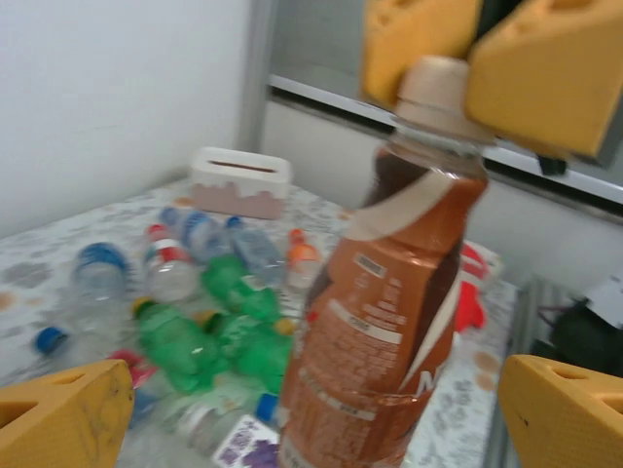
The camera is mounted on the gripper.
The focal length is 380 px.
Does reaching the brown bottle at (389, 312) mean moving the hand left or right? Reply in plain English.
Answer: Relative to my fingers, the brown bottle at (389, 312) is on my right.
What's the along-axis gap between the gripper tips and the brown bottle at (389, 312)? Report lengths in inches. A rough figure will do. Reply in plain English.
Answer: The approach-axis offset between the TCP and the brown bottle at (389, 312) is 1 in.
